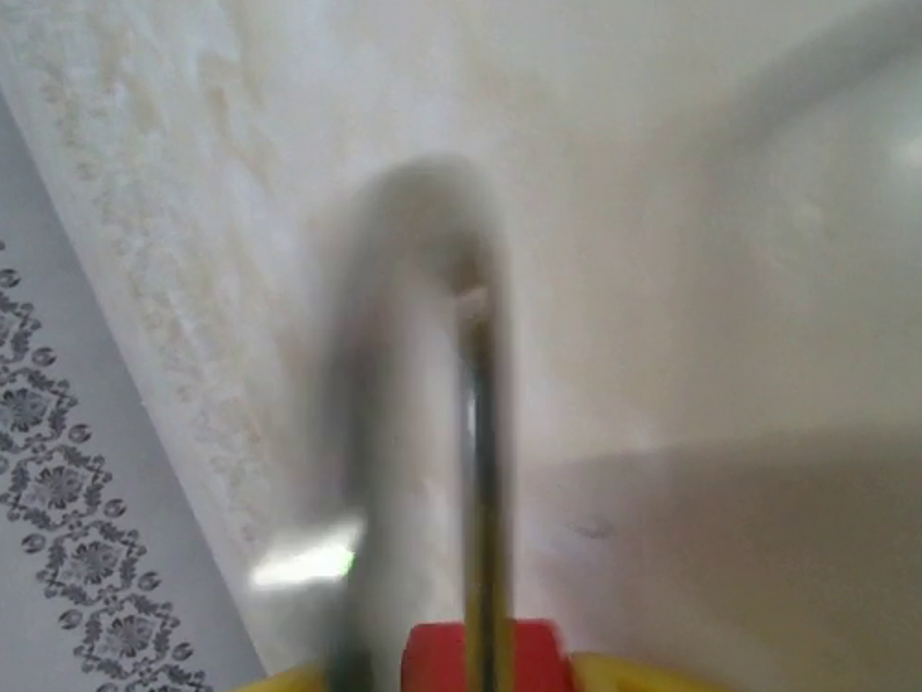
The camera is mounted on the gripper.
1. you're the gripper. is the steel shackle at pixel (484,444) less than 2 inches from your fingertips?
Yes
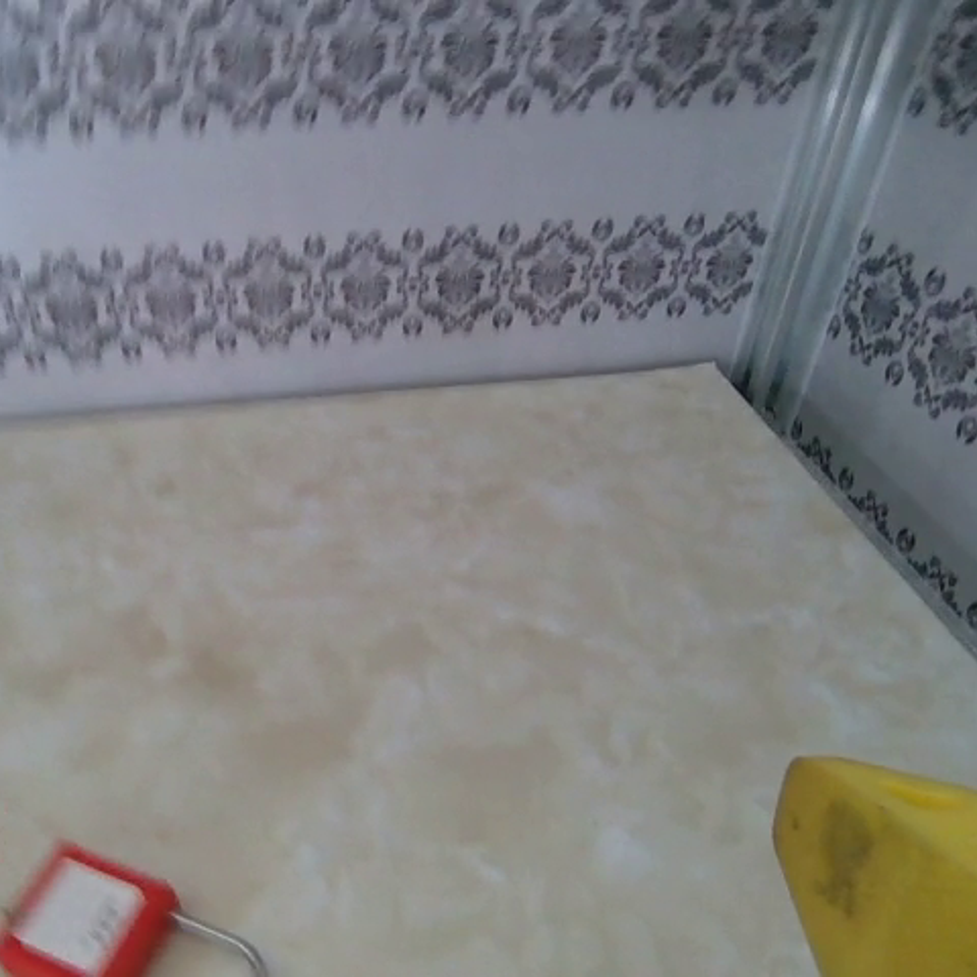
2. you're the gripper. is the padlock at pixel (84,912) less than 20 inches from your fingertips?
Yes
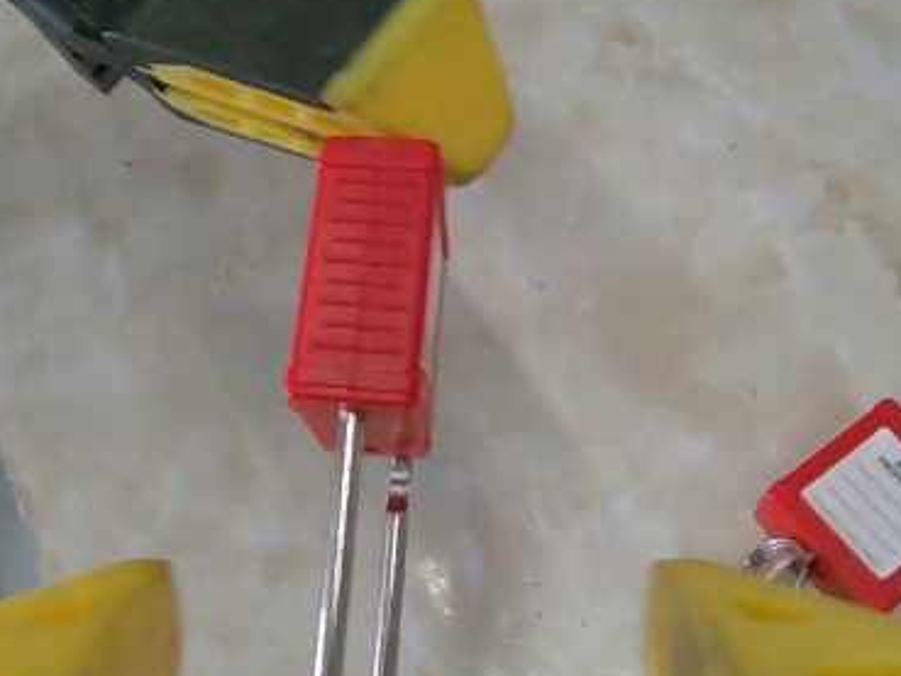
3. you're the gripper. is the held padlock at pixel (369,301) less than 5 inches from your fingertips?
Yes
